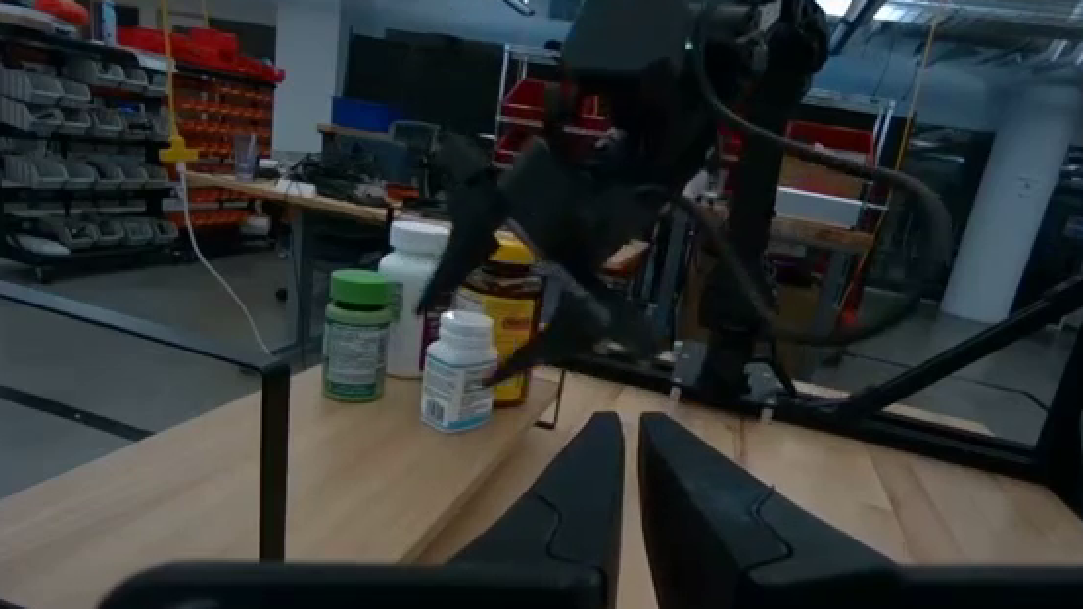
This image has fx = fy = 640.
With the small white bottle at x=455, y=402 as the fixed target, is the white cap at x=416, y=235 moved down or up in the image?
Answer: down
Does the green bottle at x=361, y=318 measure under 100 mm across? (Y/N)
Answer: Y
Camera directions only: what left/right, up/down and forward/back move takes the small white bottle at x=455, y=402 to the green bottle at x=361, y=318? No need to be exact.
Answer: left 72 mm / up 61 mm / forward 11 mm
